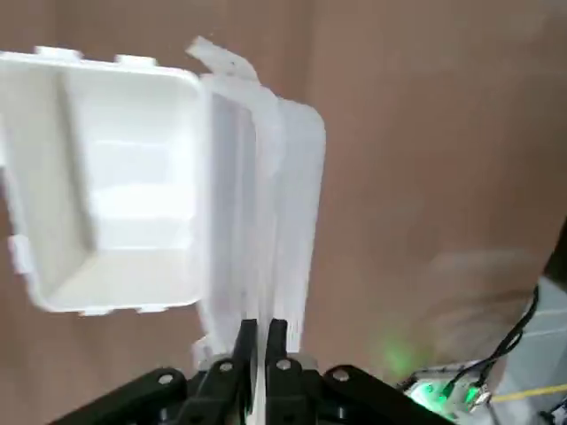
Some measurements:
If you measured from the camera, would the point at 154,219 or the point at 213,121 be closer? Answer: Between the point at 154,219 and the point at 213,121, the one closer to the camera is the point at 213,121.
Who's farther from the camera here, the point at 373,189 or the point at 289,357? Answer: As for the point at 373,189 and the point at 289,357, the farther away is the point at 373,189.
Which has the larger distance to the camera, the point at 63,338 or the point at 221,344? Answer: Checking the point at 63,338 against the point at 221,344, the farther from the camera turns out to be the point at 63,338.
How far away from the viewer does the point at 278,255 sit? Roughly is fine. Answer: The distance between the lens and the point at 278,255 is 14 cm.
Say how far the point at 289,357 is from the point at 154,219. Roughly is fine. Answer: The distance separating the point at 289,357 and the point at 154,219 is roughly 31 cm.
